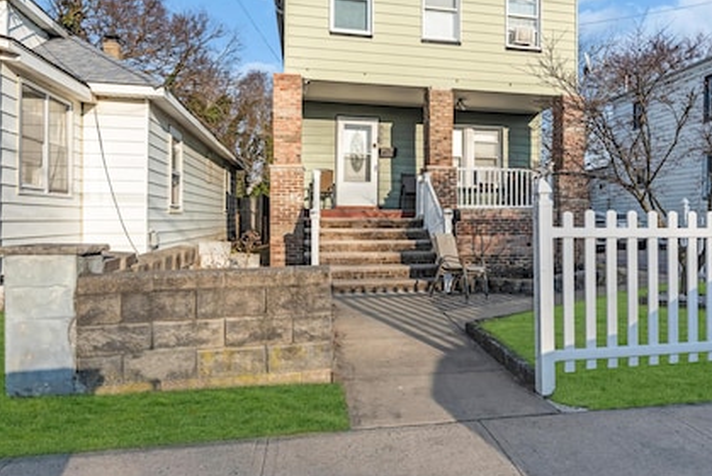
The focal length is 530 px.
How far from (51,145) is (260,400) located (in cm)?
628

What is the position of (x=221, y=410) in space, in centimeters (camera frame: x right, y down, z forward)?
(-86, 113, 366)

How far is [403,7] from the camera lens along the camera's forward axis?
11.2m

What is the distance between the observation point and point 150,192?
9333 mm

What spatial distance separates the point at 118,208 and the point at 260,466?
7241 mm

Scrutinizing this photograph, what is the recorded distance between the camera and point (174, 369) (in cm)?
404

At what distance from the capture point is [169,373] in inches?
159

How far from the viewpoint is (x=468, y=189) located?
37.2ft

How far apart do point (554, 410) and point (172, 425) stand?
2.47m

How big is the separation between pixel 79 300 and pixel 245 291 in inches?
43.5

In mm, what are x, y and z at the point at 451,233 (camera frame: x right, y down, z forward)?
(1775, -84, 9652)

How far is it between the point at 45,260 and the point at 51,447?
1.29 meters

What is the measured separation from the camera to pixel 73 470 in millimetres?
2965

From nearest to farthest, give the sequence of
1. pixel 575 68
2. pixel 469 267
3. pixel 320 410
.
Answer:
pixel 320 410 → pixel 469 267 → pixel 575 68

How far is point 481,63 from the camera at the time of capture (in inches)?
453

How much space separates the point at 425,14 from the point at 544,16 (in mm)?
2804

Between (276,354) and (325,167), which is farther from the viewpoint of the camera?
(325,167)

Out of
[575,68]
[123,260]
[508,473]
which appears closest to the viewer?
[508,473]

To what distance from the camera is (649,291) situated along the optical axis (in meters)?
3.89

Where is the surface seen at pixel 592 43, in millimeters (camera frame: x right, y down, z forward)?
(4306, -3548, 9130)

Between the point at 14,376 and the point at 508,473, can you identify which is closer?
the point at 508,473

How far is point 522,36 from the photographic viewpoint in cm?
1152

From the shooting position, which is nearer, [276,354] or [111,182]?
[276,354]
